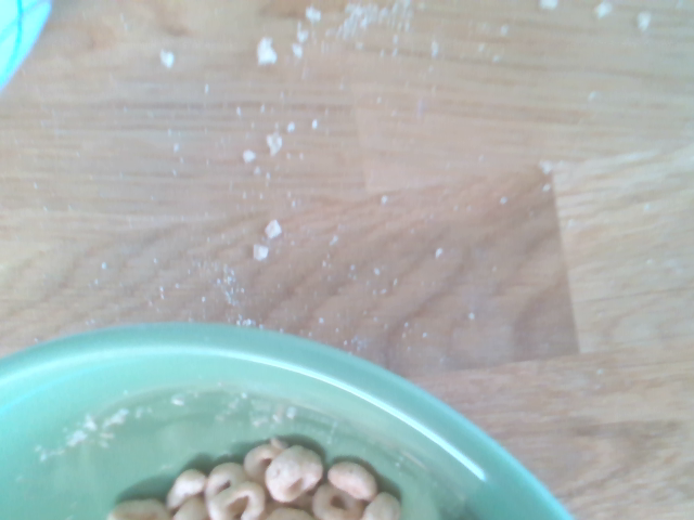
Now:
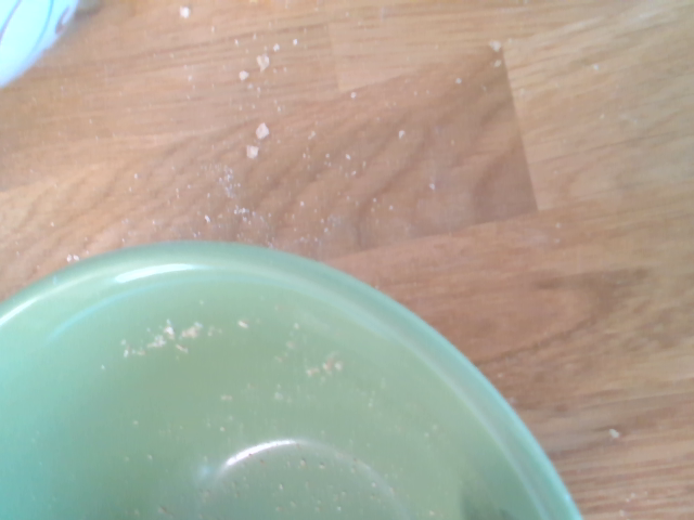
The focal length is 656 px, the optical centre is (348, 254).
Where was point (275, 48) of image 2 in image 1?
[290, 127]
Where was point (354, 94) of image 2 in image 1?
[384, 198]
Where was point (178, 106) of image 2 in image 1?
[160, 182]
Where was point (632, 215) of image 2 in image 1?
[670, 366]
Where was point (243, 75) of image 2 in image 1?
[248, 155]
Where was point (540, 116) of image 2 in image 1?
[587, 252]
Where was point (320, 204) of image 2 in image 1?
[342, 322]
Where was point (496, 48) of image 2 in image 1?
[546, 169]
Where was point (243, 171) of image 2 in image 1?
[248, 274]
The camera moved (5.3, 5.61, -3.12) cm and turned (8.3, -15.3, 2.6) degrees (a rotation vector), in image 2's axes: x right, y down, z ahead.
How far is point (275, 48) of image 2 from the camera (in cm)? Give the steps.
Same point in image 1: (290, 127)
Lens distortion: small
Without the rotation = (290, 127) rotated by (-8.3, 15.3, -2.6) degrees = (463, 222)
Shift in x = 463 - 275 = 188 px
Pixels from centre = 463 - 348 = 115 px
Depth = (focal length * move right - pixels from centre * move ahead) / shift = (656 * 5.3 - 115 * (-3.12)) / 188 = (3476.8 - (-358.8)) / 188 = 3835.6 / 188 = 20.4 cm
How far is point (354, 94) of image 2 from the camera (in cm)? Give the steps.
Same point in image 1: (384, 198)
Lens distortion: small
Without the rotation = (384, 198) rotated by (-8.3, 15.3, -2.6) degrees = (566, 288)
Shift in x = 566 - 354 = 212 px
Pixels from centre = 566 - 348 = 218 px
Depth = (focal length * move right - pixels from centre * move ahead) / shift = (656 * 5.3 - 218 * (-3.12)) / 212 = (3476.8 - (-680.16)) / 212 = 4156.96 / 212 = 19.6 cm
